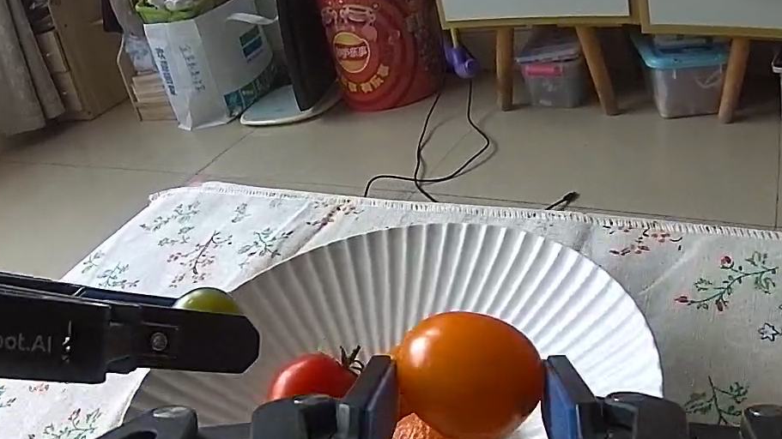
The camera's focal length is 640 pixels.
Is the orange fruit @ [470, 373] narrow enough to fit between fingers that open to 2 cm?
no

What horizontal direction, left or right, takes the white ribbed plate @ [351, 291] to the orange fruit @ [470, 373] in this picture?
right

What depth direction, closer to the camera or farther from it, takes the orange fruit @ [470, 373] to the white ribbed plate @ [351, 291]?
farther

